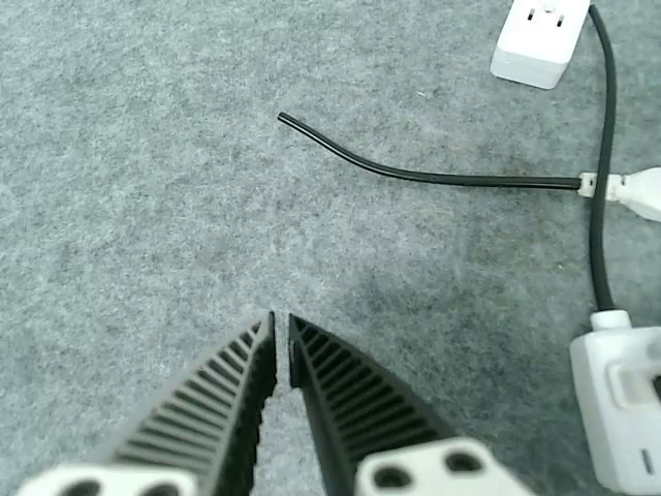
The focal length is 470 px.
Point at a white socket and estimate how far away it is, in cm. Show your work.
Pixel: (539, 39)
Endpoints: (503, 25), (574, 49)
Span in the image = sqrt((574 - 503)**2 + (49 - 25)**2) = 75 px
True span ~ 3.0 cm
Distance = focal length * true span / span in the image = 470 * 3.0 / 75 = 18.8 cm
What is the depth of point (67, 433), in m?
0.19
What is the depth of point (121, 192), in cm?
22.0
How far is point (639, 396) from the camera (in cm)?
14.3
